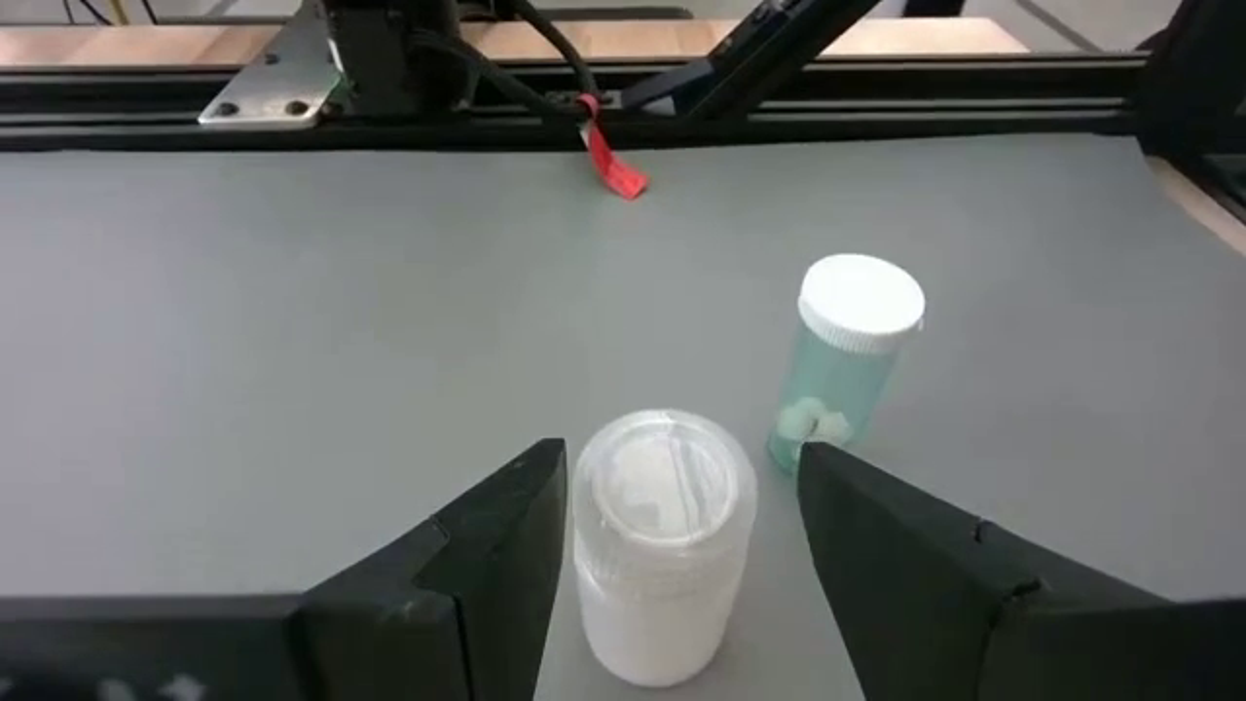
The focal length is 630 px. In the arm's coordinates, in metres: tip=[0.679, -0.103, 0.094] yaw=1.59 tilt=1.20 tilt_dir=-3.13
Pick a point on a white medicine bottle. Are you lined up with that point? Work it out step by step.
White medicine bottle: pixel (662, 555)
Going straight down, the gripper lands at: (686, 471)
Offset right in the image ≈ -0.004 m
Offset up in the image ≈ -0.015 m
Image right, in the arm's axes = (cos(yaw), sin(yaw)) = (cos(1.59), sin(1.59)) = (-0.019, 1.000)
Image up, in the arm's axes = (-sin(yaw), cos(yaw)) = (-1.000, -0.019)
Move = offset right · image right + offset up · image up = -0.004 · (-0.019, 1.000) + (-0.015) · (-1.000, -0.019) = (0.015, -0.004) m
Goal = tip + move = (0.679, -0.103) + (0.015, -0.004) = (0.694, -0.107) m
Length of the move = √(0.015² + (-0.004)²) = 0.016 m
Lined up (within 0.02 m)? 0.016 < 0.02, so yes
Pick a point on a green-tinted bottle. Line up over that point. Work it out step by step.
Green-tinted bottle: pixel (845, 367)
Going straight down, the gripper lands at: (686, 471)
Offset right in the image ≈ 0.038 m
Offset up in the image ≈ 0.033 m
Image right, in the arm's axes = (cos(yaw), sin(yaw)) = (cos(1.59), sin(1.59)) = (-0.019, 1.000)
Image up, in the arm's axes = (-sin(yaw), cos(yaw)) = (-1.000, -0.019)
Move = offset right · image right + offset up · image up = 0.038 · (-0.019, 1.000) + 0.033 · (-1.000, -0.019) = (-0.034, 0.037) m
Goal = tip + move = (0.679, -0.103) + (-0.034, 0.037) = (0.645, -0.066) m
Length of the move = √((-0.034)² + 0.037²) = 0.050 m
Already lined up (within 0.02 m)? 0.050 ≥ 0.02, so no
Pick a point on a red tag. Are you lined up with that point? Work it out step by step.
Red tag: pixel (622, 176)
Going straight down, the gripper lands at: (686, 471)
Offset right in the image ≈ -0.013 m
Offset up in the image ≈ 0.176 m
Image right, in the arm's axes = (cos(yaw), sin(yaw)) = (cos(1.59), sin(1.59)) = (-0.019, 1.000)
Image up, in the arm's axes = (-sin(yaw), cos(yaw)) = (-1.000, -0.019)
Move = offset right · image right + offset up · image up = -0.013 · (-0.019, 1.000) + 0.176 · (-1.000, -0.019) = (-0.176, -0.016) m
Goal = tip + move = (0.679, -0.103) + (-0.176, -0.016) = (0.503, -0.119) m
Length of the move = √((-0.176)² + (-0.016)²) = 0.177 m
Lined up (within 0.02 m)? 0.177 ≥ 0.02, so no
